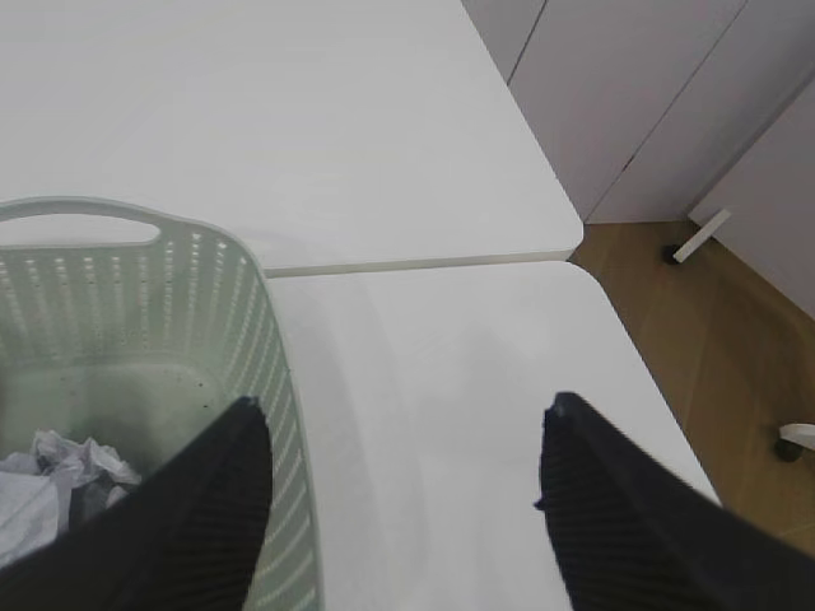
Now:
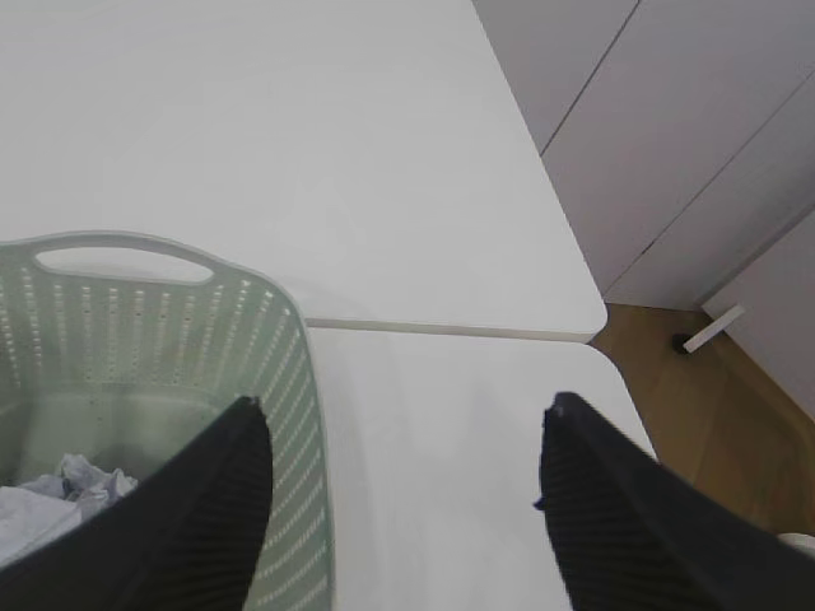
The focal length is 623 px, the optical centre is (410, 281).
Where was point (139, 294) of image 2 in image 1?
[87, 262]
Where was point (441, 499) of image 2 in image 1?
[430, 430]
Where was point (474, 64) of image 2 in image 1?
out of view
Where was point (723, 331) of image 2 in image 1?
[712, 237]
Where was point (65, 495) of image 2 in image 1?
[40, 472]
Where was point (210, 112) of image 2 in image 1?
[149, 69]
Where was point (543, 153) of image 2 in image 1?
[509, 81]
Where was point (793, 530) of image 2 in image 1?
[795, 420]
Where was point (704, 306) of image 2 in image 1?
[691, 214]
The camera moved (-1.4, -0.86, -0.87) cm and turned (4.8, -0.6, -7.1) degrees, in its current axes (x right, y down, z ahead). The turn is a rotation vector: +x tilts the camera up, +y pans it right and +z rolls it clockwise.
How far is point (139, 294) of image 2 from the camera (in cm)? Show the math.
In image 1: (87, 262)
Lens distortion: small
With the camera's turn undone = (87, 262) rotated by (-4.8, 0.6, 7.1) degrees = (97, 275)
Parallax in x = 97 − 139 = -42 px
Pixels from centre = 97 − 410 = -313 px
Depth = (focal length × move right − pixels from centre × move ahead) ÷ parallax = (623 × (-1.4) − (-313) × (-0.87)) ÷ (-42) = (-872.2 − 272.31) ÷ (-42) = -1144.51 ÷ (-42) = 27.3 cm
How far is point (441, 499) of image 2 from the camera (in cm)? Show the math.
In image 1: (430, 430)
Lens distortion: small
With the camera's turn undone = (430, 430) rotated by (-4.8, 0.6, 7.1) degrees = (415, 488)
Parallax in x = 415 − 441 = -26 px
Pixels from centre = 415 − 410 = 5 px
Depth = (focal length × move right − pixels from centre × move ahead) ÷ parallax = (623 × (-1.4) − 5 × (-0.87)) ÷ (-26) = (-872.2 − (-4.35)) ÷ (-26) = -867.85 ÷ (-26) = 33.4 cm
